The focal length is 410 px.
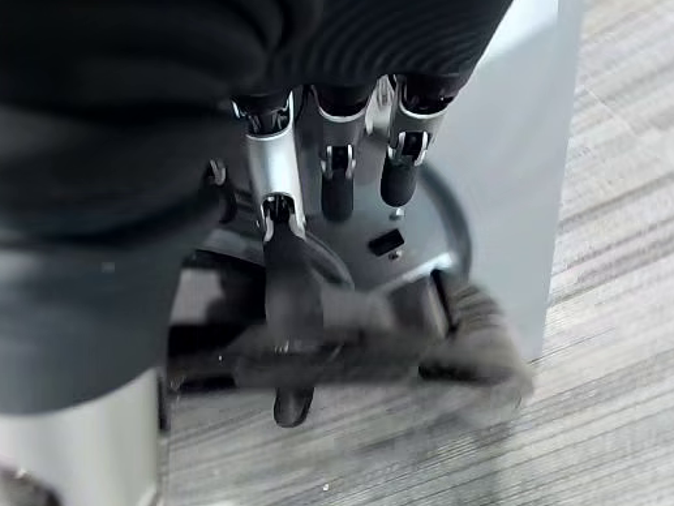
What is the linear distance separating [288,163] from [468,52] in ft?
0.21

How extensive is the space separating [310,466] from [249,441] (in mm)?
99

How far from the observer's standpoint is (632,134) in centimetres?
56.9

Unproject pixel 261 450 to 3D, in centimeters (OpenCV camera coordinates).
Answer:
(-10.9, 28.3, 57.8)

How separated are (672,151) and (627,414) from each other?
1.066 feet

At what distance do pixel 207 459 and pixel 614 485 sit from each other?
0.51 m

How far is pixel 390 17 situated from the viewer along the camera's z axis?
7.4 cm

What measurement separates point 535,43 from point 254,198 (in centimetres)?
9.9

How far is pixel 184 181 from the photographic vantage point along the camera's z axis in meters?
0.06

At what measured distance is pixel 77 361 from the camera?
0.201ft

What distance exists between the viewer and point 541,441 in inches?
19.24

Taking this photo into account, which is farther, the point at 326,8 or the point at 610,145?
the point at 610,145

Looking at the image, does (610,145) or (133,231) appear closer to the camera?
(133,231)

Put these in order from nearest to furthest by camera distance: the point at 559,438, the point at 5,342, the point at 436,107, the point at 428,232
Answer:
the point at 5,342, the point at 436,107, the point at 428,232, the point at 559,438

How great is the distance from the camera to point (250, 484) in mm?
567

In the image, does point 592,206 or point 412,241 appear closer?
point 412,241

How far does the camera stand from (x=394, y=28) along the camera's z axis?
0.08 m

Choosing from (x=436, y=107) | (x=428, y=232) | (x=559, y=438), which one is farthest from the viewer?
(x=559, y=438)

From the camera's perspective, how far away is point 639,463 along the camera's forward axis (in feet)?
1.49

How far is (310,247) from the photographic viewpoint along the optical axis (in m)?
0.22

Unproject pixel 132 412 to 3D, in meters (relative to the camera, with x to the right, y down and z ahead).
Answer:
(-0.035, 0.028, 0.068)

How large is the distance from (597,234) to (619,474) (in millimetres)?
272

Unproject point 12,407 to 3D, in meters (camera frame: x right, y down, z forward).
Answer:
(-0.051, 0.024, 0.060)
